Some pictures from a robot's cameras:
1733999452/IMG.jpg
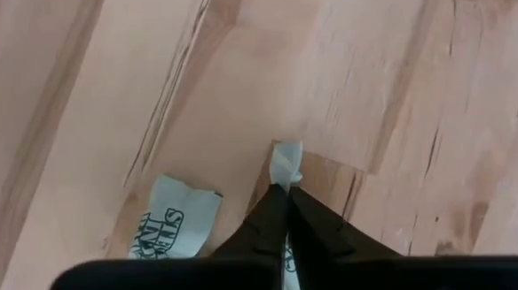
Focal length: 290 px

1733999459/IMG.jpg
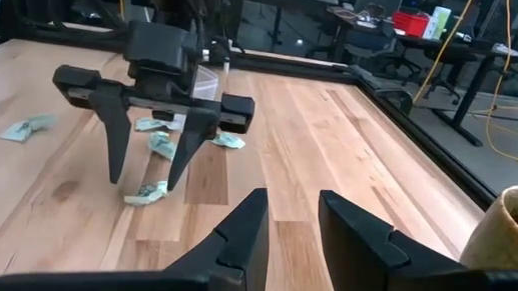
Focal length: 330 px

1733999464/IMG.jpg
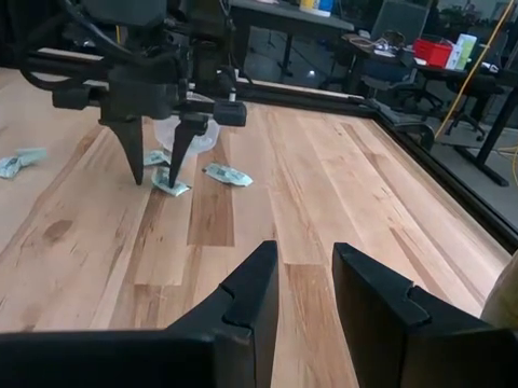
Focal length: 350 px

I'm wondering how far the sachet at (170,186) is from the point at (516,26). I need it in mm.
4198 millimeters

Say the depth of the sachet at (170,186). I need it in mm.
391 millimeters

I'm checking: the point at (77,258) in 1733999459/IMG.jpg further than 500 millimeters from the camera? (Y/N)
N

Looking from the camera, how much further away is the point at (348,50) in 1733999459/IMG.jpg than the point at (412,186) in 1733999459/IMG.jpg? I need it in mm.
2716 millimeters

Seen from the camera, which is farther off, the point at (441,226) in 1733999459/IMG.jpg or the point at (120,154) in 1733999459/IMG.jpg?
the point at (441,226) in 1733999459/IMG.jpg

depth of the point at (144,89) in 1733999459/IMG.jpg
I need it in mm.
304 millimeters

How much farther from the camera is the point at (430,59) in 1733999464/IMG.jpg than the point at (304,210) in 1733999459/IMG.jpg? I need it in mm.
2211 millimeters

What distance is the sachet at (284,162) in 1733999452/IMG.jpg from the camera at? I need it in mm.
112 millimeters

